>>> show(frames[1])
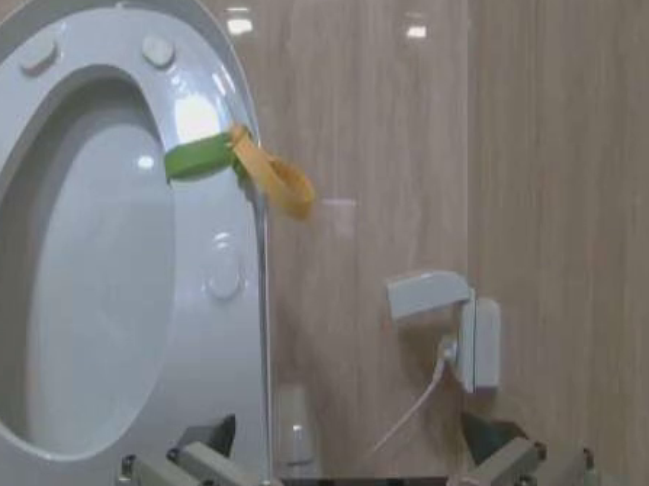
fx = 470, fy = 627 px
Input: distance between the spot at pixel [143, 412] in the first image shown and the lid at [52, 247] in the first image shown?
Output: roughly 19.6 centimetres
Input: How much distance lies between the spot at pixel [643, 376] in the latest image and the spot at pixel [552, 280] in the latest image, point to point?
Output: roughly 15.7 centimetres
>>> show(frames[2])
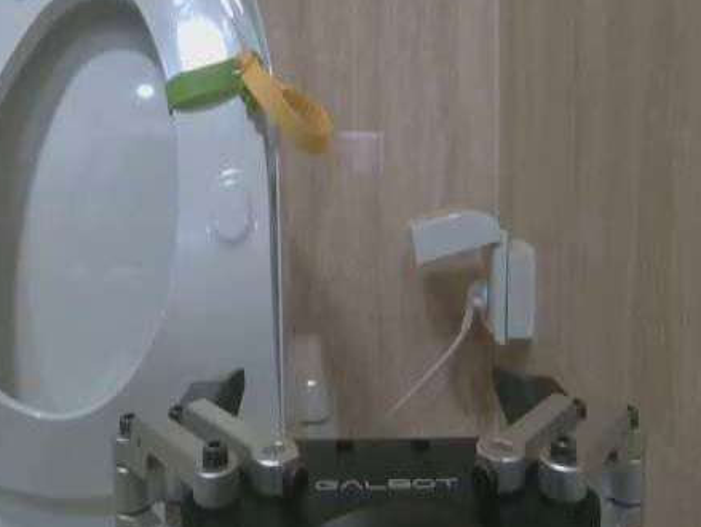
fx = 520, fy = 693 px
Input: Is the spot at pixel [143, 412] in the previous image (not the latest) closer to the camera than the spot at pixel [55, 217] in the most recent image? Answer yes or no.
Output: yes
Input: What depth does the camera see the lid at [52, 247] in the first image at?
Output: roughly 51.5 centimetres
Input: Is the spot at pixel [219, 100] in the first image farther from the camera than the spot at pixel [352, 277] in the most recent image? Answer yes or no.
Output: no
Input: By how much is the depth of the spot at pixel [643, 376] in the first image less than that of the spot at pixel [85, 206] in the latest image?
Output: 13.0 centimetres
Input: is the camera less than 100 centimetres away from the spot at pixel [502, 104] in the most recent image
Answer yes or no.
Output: yes
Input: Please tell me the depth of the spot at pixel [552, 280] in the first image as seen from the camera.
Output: roughly 52.6 centimetres
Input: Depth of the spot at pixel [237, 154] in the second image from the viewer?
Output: roughly 44.4 centimetres
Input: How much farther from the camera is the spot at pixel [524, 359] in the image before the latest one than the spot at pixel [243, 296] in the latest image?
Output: 14.8 centimetres
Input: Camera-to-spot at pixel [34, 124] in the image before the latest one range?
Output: roughly 50.2 centimetres
